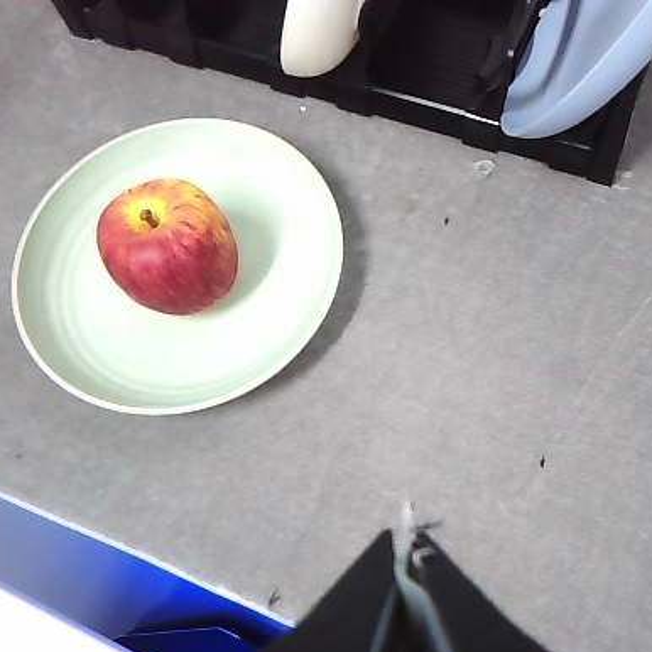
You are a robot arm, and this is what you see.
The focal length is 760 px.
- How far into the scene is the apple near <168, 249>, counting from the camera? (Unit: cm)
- Estimated at 40.5 cm.
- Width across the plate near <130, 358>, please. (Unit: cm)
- Maybe 19.9 cm.
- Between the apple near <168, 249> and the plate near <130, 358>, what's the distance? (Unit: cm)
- The distance is about 8.3 cm.
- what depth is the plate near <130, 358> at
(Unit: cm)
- The depth is 45.3 cm.
